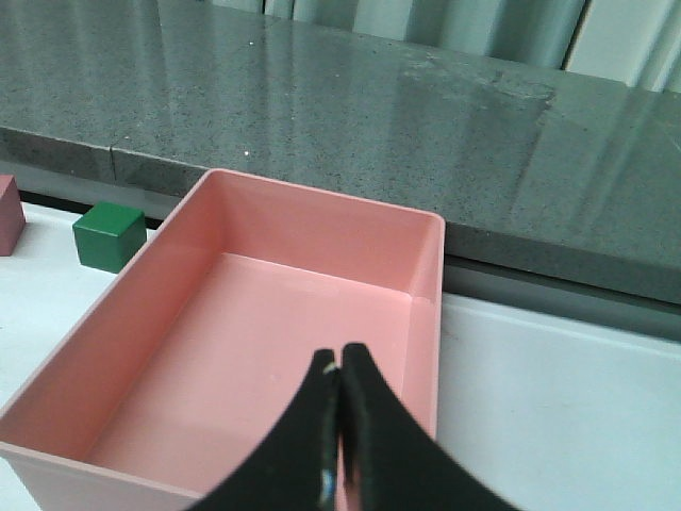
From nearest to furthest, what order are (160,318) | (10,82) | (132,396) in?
1. (132,396)
2. (160,318)
3. (10,82)

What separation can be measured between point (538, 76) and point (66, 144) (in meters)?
0.771

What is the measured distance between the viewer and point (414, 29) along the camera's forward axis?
1.023 meters

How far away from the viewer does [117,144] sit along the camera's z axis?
1.761 ft

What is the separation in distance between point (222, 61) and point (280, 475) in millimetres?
796

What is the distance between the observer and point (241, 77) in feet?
2.426

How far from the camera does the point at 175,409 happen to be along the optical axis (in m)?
0.401

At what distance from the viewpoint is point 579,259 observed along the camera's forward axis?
50.1cm

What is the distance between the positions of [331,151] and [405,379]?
0.898ft

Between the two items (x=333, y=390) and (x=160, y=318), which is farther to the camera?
(x=160, y=318)

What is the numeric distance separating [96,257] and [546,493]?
448mm

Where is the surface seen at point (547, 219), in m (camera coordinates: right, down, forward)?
(0.205, -0.025, 0.529)

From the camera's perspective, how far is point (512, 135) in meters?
0.696

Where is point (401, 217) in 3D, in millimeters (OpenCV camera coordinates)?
(55, -26, 497)

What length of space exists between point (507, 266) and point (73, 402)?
39.5 cm

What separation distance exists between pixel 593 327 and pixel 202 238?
408 mm

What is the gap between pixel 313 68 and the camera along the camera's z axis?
0.811m

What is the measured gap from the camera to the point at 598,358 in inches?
20.07

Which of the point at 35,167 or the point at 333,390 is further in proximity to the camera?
the point at 35,167

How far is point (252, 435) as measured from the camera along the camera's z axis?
391 mm

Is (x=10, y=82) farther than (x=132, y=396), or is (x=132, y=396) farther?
(x=10, y=82)

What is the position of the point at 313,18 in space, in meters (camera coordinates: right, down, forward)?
(-0.061, -0.443, 1.028)

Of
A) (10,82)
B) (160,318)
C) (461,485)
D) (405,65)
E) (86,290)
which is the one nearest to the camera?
(461,485)
